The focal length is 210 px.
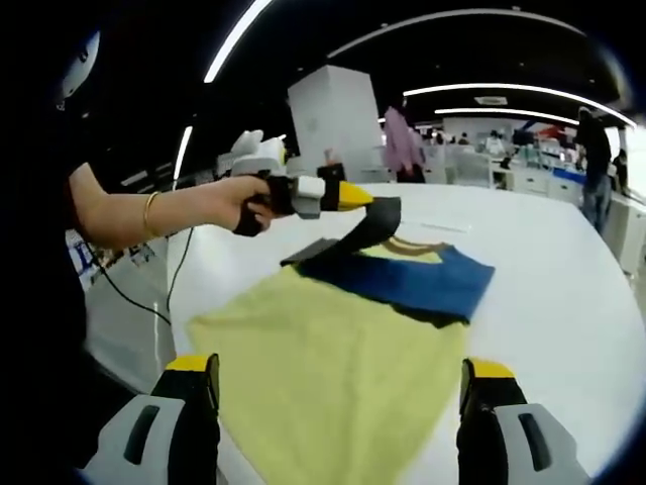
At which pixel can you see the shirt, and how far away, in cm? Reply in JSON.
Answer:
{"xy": [342, 354], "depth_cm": 21.3}

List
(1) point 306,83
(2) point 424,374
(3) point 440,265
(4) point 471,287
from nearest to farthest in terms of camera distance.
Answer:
1. (2) point 424,374
2. (4) point 471,287
3. (3) point 440,265
4. (1) point 306,83

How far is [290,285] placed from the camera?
14.12 inches

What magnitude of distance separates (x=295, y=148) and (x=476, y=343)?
3.959 m

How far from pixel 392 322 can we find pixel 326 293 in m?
0.117

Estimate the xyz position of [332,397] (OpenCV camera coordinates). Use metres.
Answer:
(-0.003, 0.125, 0.167)

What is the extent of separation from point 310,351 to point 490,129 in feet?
22.708

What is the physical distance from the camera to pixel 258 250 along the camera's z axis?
0.569m

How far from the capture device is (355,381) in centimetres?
17.9

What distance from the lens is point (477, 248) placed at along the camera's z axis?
1.143 ft

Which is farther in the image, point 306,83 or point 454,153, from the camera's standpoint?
point 306,83

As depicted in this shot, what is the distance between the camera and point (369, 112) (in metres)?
2.922

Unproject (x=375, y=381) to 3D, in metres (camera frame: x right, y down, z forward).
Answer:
(0.038, 0.113, 0.174)

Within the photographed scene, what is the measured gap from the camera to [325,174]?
9.268ft

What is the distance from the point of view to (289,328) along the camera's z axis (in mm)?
265

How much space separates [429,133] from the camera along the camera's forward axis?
4.044 metres

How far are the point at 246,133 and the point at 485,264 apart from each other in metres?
0.417

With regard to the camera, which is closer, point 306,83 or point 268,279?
point 268,279

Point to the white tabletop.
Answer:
[565, 293]
